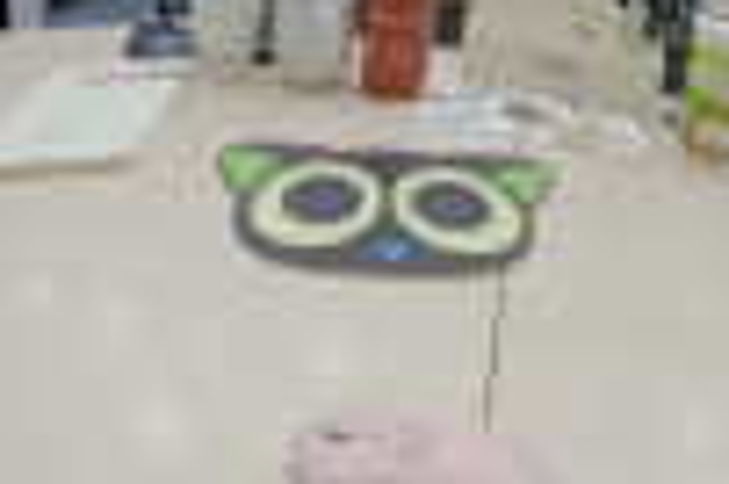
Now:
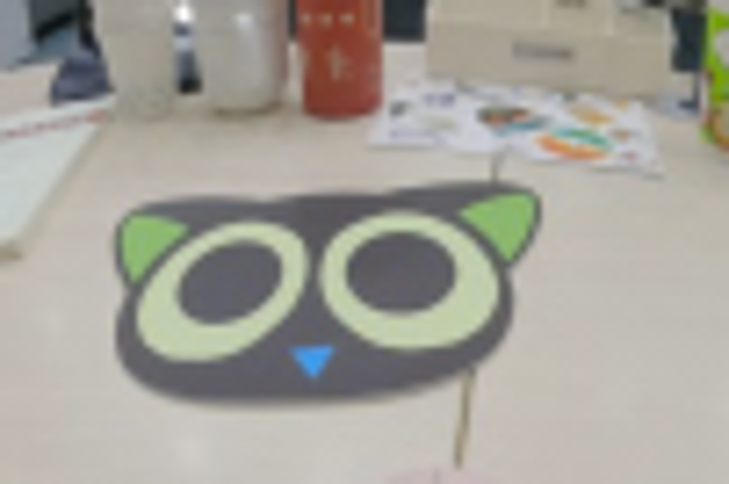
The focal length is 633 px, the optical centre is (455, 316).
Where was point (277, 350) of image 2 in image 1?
[365, 244]
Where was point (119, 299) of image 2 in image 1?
[231, 203]
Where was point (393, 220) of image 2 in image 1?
[443, 173]
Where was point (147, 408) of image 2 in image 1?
[267, 273]
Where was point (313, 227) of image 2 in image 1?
[384, 170]
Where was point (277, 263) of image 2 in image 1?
[358, 191]
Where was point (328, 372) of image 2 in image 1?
[404, 260]
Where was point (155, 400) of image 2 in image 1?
[273, 269]
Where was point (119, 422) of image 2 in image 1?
[244, 281]
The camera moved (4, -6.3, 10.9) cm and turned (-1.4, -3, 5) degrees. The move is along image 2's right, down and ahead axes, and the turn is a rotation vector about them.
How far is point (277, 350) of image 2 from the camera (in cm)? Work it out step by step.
Same point in image 1: (365, 244)
Lens distortion: small
Without the rotation = (365, 244) rotated by (1.4, 3, -5) degrees = (392, 235)
Disparity in x = 392 - 277 = 115 px
Pixels from centre = 392 - 455 = -63 px
Depth = (focal length * move right - pixels from centre * move ahead) / disparity = (633 * 4 - (-63) * 10.9) / 115 = (2532 - (-686.7)) / 115 = 3218.7 / 115 = 28.0 cm
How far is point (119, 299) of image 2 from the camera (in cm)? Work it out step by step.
Same point in image 1: (231, 203)
Lens distortion: too large to triangulate
Depth by eye ≈ 29.8 cm
